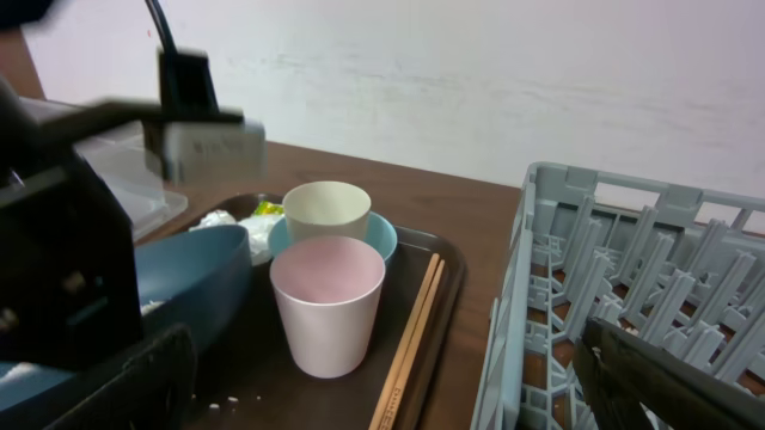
Sweeping right in the camera image, does the gripper travel away from or toward the white cup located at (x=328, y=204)?
Options: away from | toward
away from
With x increasing rightward, is the step dx from the black tray located at (x=251, y=374) to the image centre positive?
Options: no | yes
yes
